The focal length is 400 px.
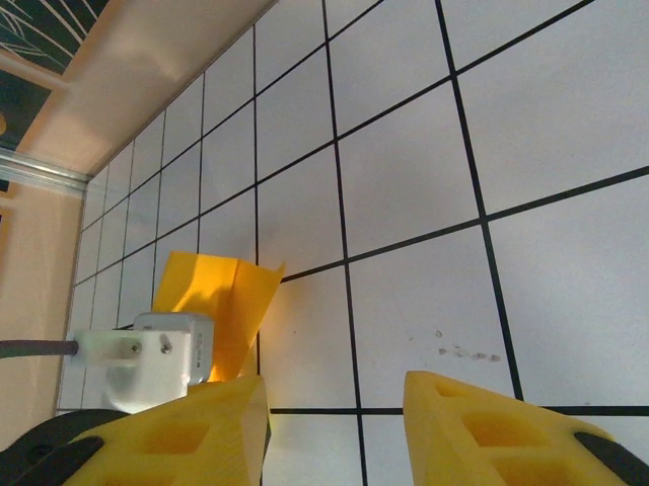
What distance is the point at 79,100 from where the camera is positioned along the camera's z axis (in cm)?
58.5

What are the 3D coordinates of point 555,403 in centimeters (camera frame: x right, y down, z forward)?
(10.7, 7.3, 18.4)

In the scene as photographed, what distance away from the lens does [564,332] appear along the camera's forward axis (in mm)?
187

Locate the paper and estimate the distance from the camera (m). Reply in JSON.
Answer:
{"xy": [218, 294], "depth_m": 0.325}

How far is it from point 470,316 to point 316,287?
0.12 meters

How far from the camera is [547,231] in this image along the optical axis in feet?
0.66

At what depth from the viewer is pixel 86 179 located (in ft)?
2.54

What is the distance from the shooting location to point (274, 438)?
30.0 cm

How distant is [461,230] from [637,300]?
8.8cm

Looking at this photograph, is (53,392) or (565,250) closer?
(565,250)

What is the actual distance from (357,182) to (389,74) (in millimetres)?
83

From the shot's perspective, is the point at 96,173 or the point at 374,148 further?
the point at 96,173

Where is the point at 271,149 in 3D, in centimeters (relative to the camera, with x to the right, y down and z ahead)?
(-4.9, -9.1, 37.4)

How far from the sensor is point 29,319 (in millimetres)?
691

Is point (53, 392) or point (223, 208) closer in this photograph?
point (223, 208)

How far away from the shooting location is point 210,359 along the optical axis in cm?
26.4

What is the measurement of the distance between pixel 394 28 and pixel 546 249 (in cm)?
20.0

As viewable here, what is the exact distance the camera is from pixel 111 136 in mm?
664
